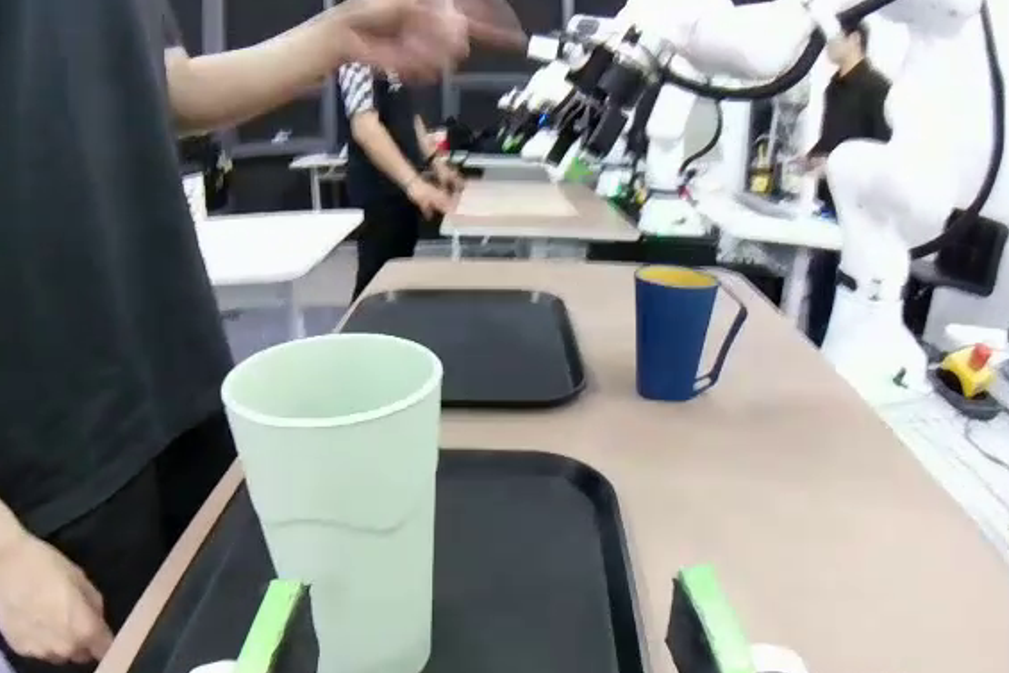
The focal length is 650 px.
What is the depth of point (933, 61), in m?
0.702
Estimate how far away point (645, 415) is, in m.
0.570
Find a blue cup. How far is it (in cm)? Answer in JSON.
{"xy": [674, 297], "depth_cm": 53.9}
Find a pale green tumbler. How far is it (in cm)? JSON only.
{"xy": [324, 445], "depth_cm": 21.6}
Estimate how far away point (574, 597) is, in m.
0.363
